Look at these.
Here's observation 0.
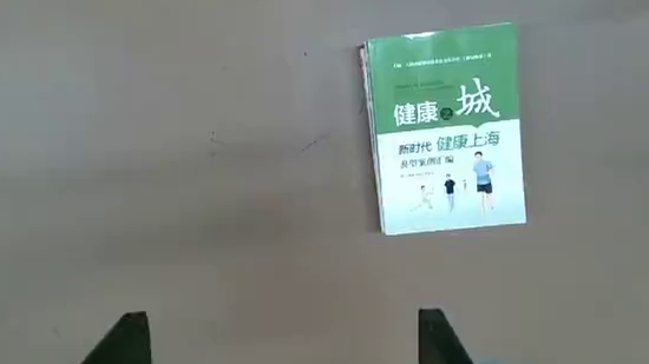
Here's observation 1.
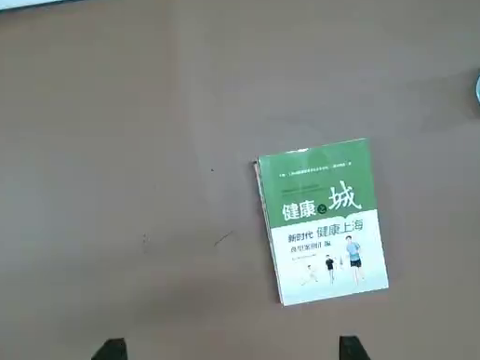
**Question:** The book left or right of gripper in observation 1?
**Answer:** right

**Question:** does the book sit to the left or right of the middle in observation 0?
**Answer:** right

